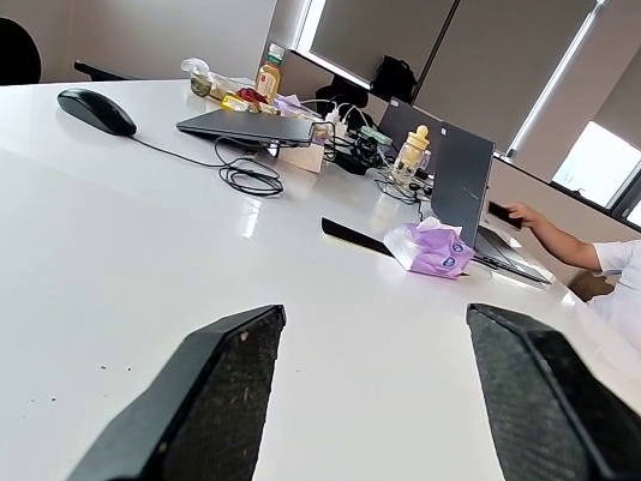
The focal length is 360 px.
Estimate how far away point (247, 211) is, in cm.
49.5
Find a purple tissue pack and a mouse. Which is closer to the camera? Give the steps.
Purple tissue pack: at (433, 248), depth: about 58.0 cm
Mouse: at (96, 112), depth: about 50.8 cm
Depths: 50.8 < 58.0
Closer to the camera: mouse
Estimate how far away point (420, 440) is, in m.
0.281
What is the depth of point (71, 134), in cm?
45.8
